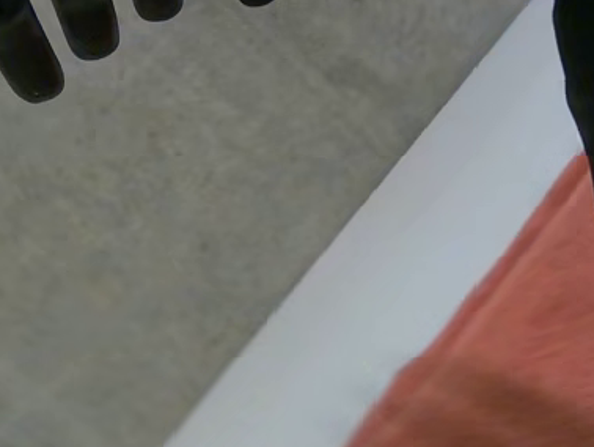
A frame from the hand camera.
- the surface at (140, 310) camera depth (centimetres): 60.8
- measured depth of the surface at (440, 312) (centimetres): 36.9
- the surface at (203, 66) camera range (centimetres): 62.2
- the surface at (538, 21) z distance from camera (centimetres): 64.6
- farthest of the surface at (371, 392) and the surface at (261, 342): surface at (261, 342)
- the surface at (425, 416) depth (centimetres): 30.4
